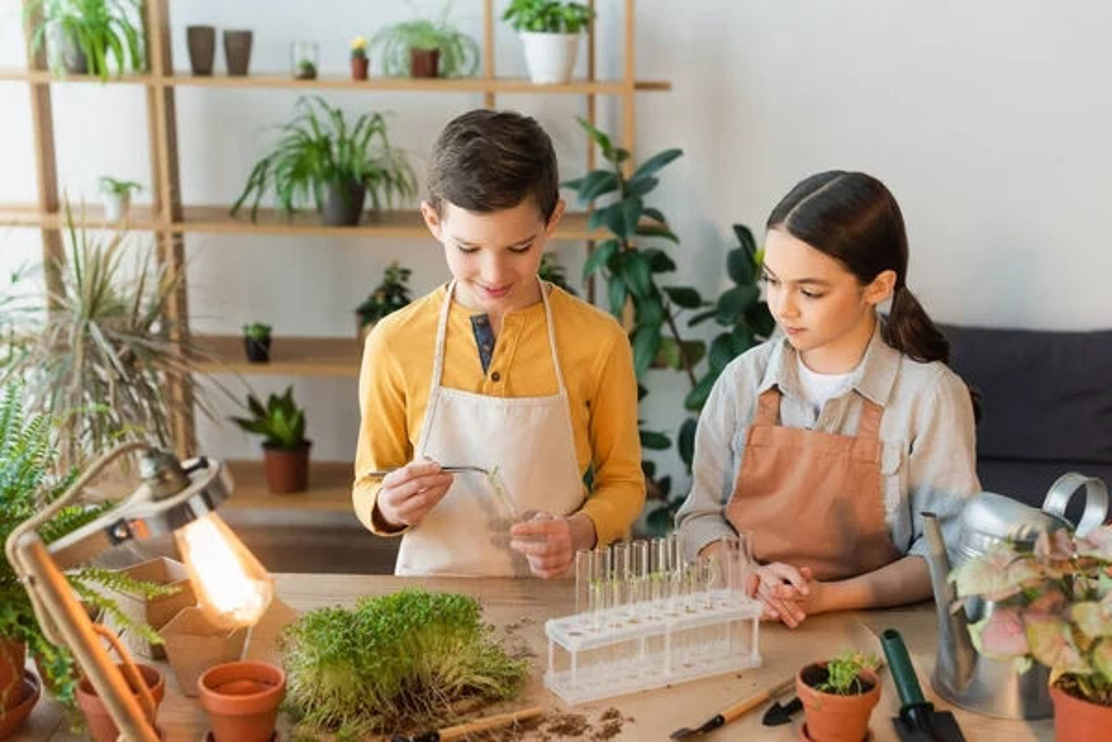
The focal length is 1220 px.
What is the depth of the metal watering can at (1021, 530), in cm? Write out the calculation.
Edge pixels: (1015, 498), (1015, 721)
Actual size ≈ 28.1 cm
Apparent size = 721 − 498 = 223 px
Distance = focal length × actual size / apparent size = 1220 × 28.1 / 223 = 153.7 cm
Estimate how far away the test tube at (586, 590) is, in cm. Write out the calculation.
Edge pixels: (585, 550), (584, 615)
Actual size ≈ 8.7 cm
Apparent size = √((585 − 584)² + (615 − 550)²) = 65 px
Distance = focal length × actual size / apparent size = 1220 × 8.7 / 65 = 163.3 cm
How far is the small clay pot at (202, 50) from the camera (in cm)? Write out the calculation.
Edge pixels: (201, 25), (201, 76)
Actual size ≈ 15.6 cm
Apparent size = 76 − 25 = 51 px
Distance = focal length × actual size / apparent size = 1220 × 15.6 / 51 = 373.2 cm
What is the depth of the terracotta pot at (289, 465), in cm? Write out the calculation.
Edge pixels: (286, 448), (286, 494)
Actual size ≈ 14.6 cm
Apparent size = 494 − 448 = 46 px
Distance = focal length × actual size / apparent size = 1220 × 14.6 / 46 = 387.2 cm
